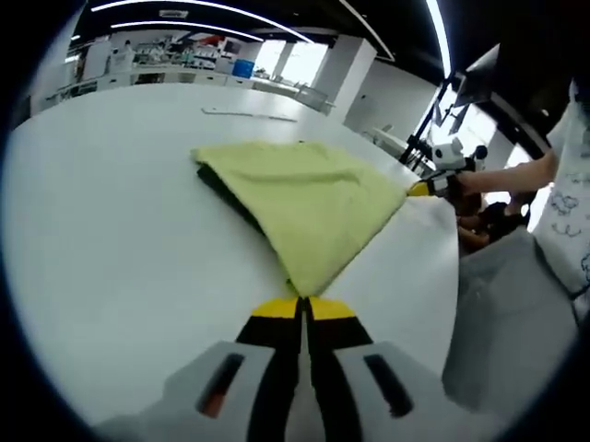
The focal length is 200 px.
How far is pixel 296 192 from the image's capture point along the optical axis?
21.5 cm

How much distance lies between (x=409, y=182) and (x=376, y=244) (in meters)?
0.441

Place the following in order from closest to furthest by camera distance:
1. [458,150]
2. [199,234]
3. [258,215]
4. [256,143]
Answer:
[199,234] → [258,215] → [256,143] → [458,150]

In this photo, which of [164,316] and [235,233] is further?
[235,233]

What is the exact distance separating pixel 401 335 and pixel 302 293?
10.0 cm

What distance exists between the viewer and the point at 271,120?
474mm

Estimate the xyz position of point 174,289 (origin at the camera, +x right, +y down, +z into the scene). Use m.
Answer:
(-0.081, 0.047, 0.098)

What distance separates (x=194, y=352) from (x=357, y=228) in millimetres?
197

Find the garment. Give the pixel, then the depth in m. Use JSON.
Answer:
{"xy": [309, 207], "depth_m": 0.202}

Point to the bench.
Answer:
(120, 239)

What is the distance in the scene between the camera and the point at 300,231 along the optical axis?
16.9 centimetres

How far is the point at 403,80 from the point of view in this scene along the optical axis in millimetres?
3591

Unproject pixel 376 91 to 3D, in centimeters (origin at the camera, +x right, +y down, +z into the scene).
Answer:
(196.4, -329.3, 410.1)

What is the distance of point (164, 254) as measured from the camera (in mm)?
111

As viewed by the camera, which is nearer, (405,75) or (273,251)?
(273,251)

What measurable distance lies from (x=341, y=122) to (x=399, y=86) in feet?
6.380

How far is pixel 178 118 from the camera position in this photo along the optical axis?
0.297m

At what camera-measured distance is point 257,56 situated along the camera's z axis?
15.950 ft

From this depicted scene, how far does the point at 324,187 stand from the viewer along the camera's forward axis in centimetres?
25.2
